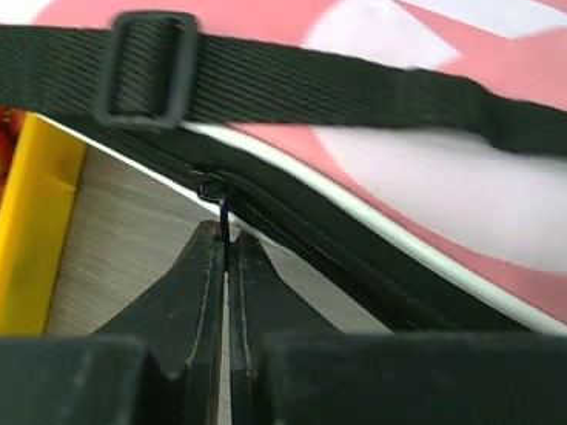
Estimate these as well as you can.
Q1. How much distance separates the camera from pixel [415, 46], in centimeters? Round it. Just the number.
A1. 14

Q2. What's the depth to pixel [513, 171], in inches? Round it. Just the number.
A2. 5

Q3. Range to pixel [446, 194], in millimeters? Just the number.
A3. 119

